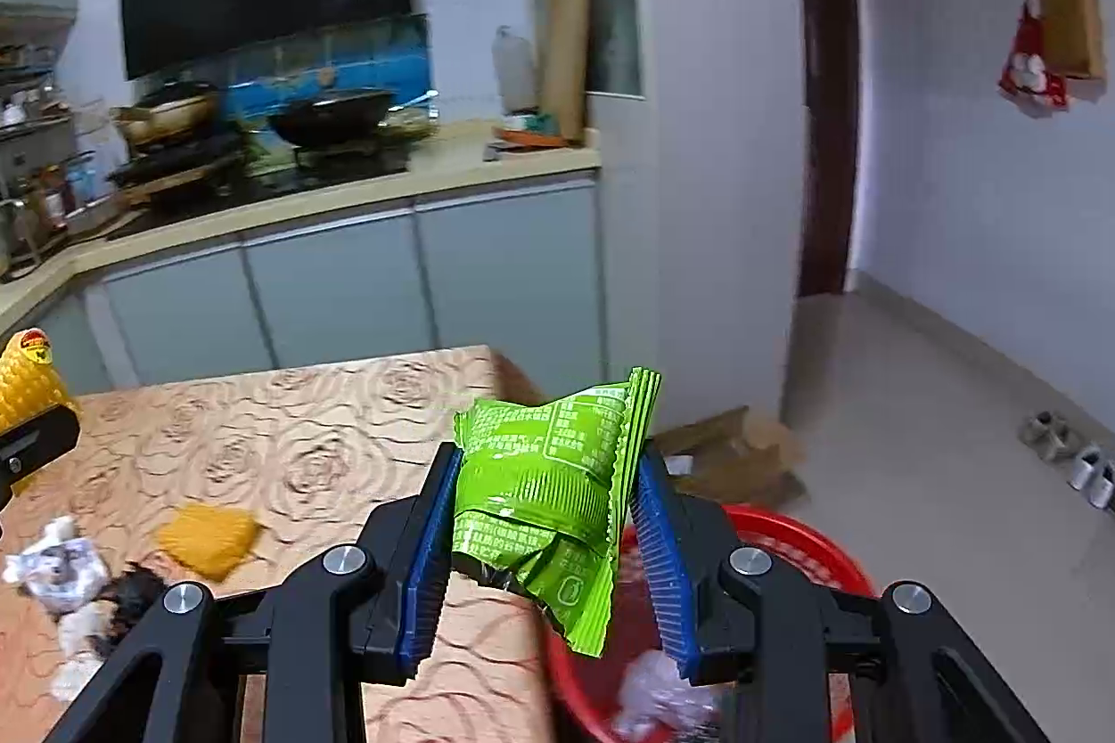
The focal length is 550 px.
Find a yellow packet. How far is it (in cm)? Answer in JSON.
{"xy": [210, 538], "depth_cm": 32.6}
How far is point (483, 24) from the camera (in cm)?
139.8
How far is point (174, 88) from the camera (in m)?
1.003
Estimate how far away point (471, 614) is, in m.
0.298
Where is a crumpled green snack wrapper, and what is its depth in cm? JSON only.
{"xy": [553, 498], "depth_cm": 9.9}
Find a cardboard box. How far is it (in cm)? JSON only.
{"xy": [730, 453], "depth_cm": 104.7}
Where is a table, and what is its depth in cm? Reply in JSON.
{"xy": [304, 444], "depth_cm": 45.7}
